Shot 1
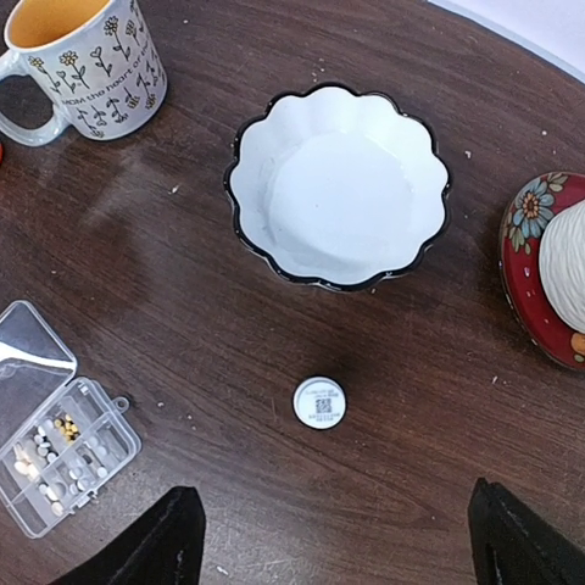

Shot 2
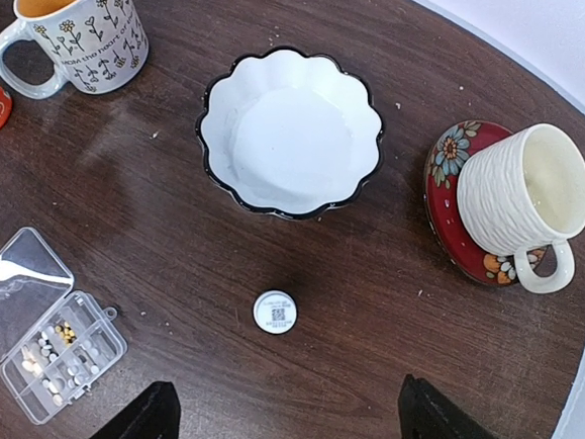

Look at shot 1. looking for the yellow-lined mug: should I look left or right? Left
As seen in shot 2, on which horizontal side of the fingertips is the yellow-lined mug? Left
